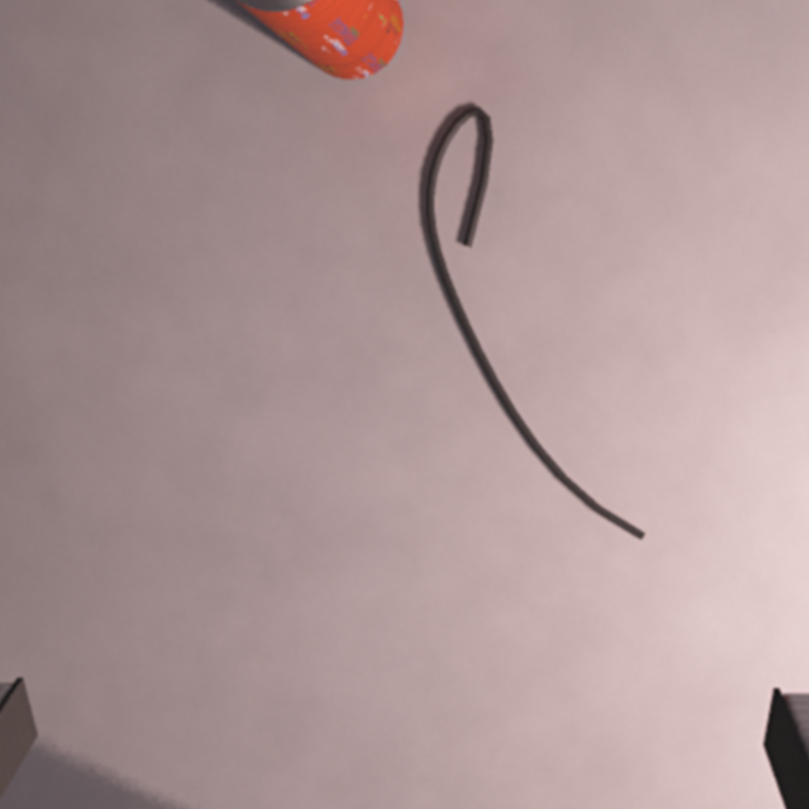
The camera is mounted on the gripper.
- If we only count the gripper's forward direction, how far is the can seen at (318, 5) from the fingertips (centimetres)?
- 29.5 centimetres
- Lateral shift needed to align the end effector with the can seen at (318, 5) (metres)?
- left 0.054 metres
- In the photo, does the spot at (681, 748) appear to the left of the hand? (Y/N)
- N
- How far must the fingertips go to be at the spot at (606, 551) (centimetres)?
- 39.4 centimetres
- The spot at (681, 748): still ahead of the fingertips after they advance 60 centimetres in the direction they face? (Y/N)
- N
